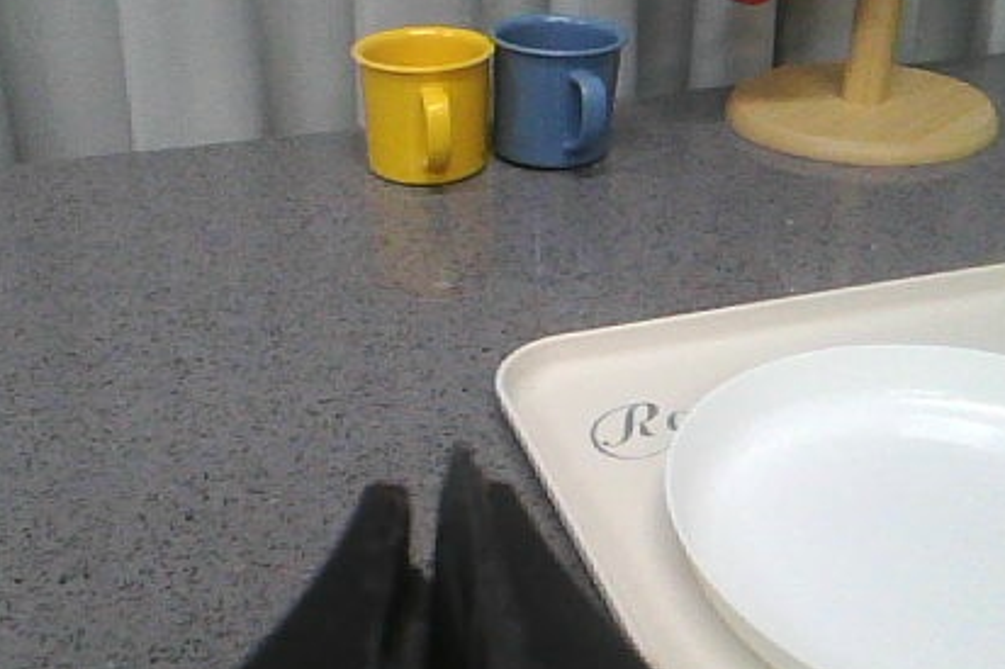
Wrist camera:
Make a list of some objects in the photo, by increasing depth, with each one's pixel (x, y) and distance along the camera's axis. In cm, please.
- yellow mug: [427, 91], 61.3 cm
- blue mug: [556, 76], 63.3 cm

